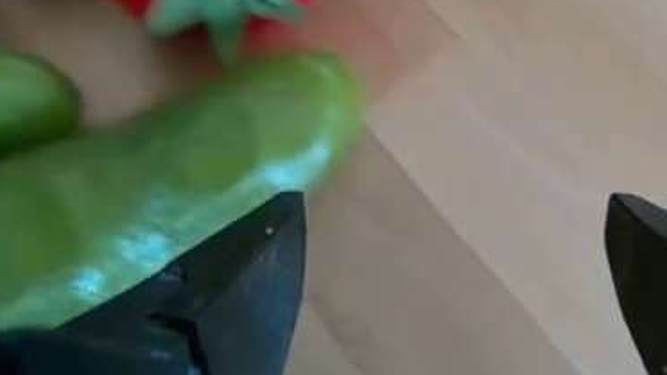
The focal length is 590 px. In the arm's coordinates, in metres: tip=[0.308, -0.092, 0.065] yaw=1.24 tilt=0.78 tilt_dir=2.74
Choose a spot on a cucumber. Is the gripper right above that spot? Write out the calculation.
Cucumber: pixel (69, 219)
Where the gripper would land: (426, 287)
Offset right in the image: about -0.086 m
Offset up in the image: about 0.006 m
Image right, in the arm's axes = (cos(yaw), sin(yaw)) = (cos(1.24), sin(1.24)) = (0.325, 0.946)
Image up, in the arm's axes = (-sin(yaw), cos(yaw)) = (-0.946, 0.325)
Move = offset right * image right + offset up * image up = -0.086 * (0.325, 0.946) + 0.006 * (-0.946, 0.325) = (-0.034, -0.079) m
Goal = tip + move = (0.308, -0.092) + (-0.034, -0.079) = (0.274, -0.171) m
Distance to move = sqrt((-0.034)^2 + (-0.079)^2) = 0.086 m
Lined up (within 0.02 m)? 0.086 >= 0.02, so no
